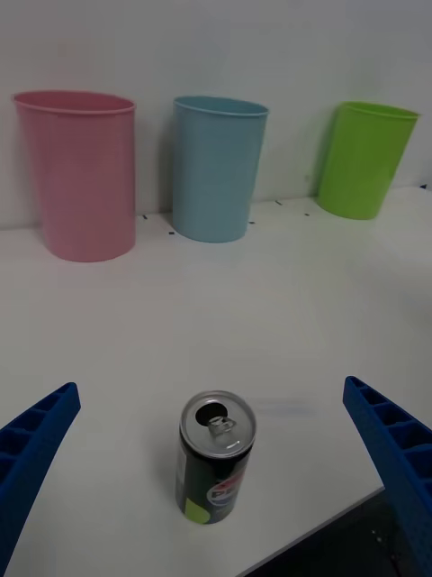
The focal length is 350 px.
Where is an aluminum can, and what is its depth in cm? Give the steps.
Location: (216, 455)
Opposite edges: (178, 454), (248, 460)
Size in the image = √((248 - 178)² + (460 - 454)²) = 70 px
True size ≈ 4.8 cm
Distance from the camera = focal length · true size / size in the image = 350 · 4.8 / 70 = 24.0 cm
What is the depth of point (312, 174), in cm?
87.3
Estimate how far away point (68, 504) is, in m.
0.280
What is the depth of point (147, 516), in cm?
27.9
